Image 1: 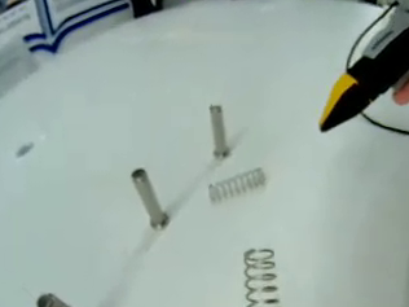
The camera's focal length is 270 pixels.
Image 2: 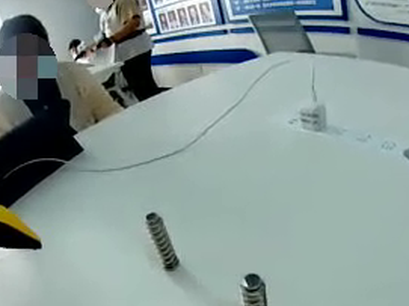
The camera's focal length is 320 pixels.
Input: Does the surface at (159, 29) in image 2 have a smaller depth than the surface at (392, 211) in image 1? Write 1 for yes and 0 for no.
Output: 0
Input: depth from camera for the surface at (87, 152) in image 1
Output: 34.5 cm.
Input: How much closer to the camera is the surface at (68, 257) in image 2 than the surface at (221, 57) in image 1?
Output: 20.2 cm.
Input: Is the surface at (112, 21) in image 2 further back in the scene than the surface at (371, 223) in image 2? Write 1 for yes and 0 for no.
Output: 1
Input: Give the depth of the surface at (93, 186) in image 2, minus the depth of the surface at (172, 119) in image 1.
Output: 10.9 cm.
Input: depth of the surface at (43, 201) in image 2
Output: 48.0 cm.
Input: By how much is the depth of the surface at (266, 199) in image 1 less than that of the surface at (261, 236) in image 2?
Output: 5.5 cm.
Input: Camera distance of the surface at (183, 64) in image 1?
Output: 53.2 cm.
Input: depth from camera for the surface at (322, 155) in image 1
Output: 26.7 cm.
